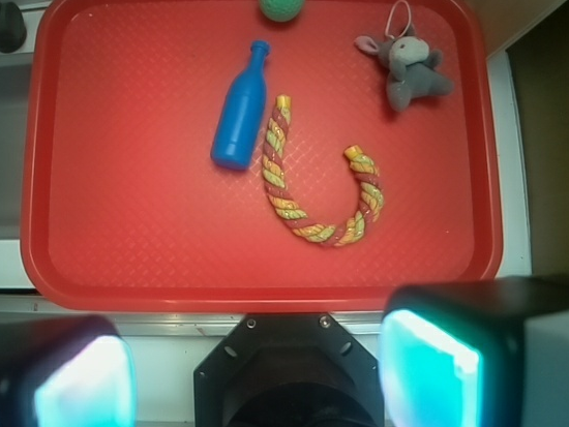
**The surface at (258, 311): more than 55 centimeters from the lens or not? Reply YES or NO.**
NO

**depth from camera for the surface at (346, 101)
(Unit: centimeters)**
approximately 30.9 centimeters

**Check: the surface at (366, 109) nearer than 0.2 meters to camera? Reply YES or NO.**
NO

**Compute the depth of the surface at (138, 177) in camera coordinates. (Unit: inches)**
approximately 11.3 inches

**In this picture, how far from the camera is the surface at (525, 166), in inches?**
approximately 13.0 inches

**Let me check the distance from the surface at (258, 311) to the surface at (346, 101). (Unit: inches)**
approximately 7.8 inches

